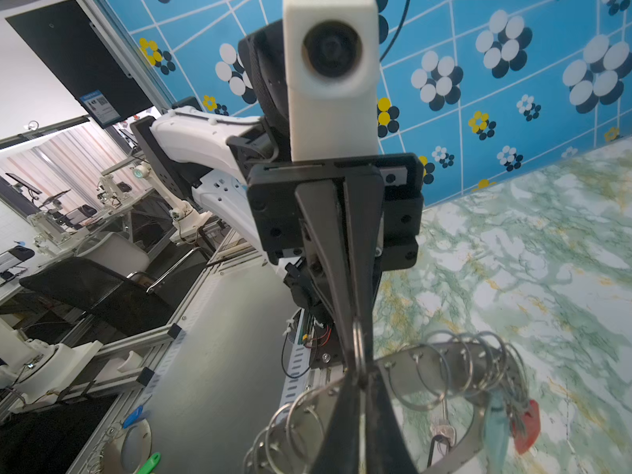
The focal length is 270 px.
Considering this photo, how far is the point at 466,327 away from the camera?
374 mm

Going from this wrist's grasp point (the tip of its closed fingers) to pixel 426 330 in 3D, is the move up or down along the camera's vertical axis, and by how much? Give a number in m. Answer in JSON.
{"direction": "down", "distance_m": 0.092}

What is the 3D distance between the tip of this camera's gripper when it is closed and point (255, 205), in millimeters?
98

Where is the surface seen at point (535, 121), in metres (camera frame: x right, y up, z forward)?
(0.519, 0.257, 0.547)

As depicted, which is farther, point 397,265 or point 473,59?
point 473,59

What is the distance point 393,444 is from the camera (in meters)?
0.059

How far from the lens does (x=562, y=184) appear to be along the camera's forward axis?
46.6cm

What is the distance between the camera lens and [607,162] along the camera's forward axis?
0.444 meters

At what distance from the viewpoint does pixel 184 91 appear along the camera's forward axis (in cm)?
66.1

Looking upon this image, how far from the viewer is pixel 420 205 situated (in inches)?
6.09

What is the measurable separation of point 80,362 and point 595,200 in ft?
4.140

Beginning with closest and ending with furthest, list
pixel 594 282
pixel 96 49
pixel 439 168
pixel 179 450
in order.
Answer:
1. pixel 594 282
2. pixel 179 450
3. pixel 439 168
4. pixel 96 49

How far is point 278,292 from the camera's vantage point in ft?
2.251

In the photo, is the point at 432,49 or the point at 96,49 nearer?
the point at 432,49

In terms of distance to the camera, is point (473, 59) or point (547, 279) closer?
point (547, 279)

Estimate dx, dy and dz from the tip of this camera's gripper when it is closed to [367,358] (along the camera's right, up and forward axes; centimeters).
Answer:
(0.4, 0.7, 0.1)

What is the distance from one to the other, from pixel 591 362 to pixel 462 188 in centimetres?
48.2

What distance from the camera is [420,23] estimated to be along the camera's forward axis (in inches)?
19.55

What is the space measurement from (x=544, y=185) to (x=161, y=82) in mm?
873

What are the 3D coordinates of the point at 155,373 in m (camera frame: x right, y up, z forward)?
(-0.364, -0.295, 0.698)

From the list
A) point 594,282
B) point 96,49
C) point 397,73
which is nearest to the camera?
point 594,282

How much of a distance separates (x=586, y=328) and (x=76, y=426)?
1004 mm

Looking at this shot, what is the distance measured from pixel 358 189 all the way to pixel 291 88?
2.06 inches

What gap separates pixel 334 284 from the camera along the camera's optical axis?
111 mm

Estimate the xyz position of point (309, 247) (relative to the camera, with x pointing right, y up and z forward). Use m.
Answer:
(-0.002, -0.005, 0.152)

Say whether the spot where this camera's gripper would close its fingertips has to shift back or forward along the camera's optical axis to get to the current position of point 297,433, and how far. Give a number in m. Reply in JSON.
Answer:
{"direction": "back", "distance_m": 0.027}

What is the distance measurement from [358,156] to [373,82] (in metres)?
0.049
